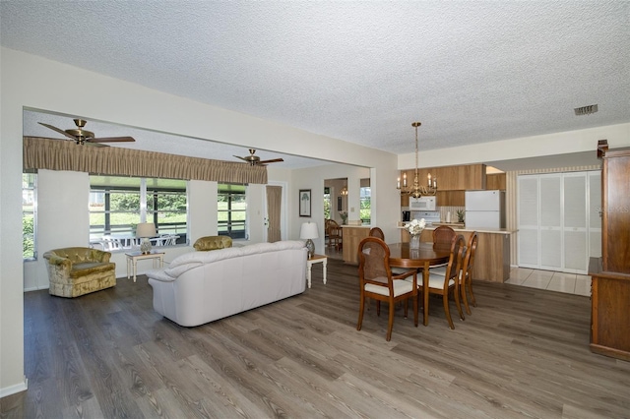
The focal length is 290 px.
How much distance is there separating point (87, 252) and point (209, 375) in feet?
14.1

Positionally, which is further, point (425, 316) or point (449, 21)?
point (425, 316)

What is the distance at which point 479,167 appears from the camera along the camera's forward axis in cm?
579

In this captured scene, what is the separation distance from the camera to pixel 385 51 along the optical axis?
7.11ft

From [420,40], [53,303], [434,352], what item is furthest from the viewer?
[53,303]

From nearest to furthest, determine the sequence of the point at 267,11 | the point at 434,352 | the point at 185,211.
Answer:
the point at 267,11 < the point at 434,352 < the point at 185,211

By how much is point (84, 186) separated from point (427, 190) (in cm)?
609

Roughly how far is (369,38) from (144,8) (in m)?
1.41

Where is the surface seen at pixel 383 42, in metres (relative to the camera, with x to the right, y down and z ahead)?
(0.48, -1.18, 2.05)

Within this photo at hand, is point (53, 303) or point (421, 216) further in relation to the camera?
point (421, 216)

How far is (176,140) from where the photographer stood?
5.04 meters

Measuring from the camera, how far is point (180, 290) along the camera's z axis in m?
3.21

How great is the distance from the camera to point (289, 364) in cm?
250

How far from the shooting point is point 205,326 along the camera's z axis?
3334 mm

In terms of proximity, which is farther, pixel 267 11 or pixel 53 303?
pixel 53 303

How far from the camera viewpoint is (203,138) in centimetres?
332

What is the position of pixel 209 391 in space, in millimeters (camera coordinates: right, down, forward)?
(-778, 1342, 2141)

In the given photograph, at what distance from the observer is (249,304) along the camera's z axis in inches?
148

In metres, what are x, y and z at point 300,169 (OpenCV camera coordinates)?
(-0.43, -1.19, 8.72)

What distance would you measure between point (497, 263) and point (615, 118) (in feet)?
8.63

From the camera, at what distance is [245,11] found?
5.64 feet

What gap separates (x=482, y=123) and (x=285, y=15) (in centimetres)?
345

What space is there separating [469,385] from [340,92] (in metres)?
2.79
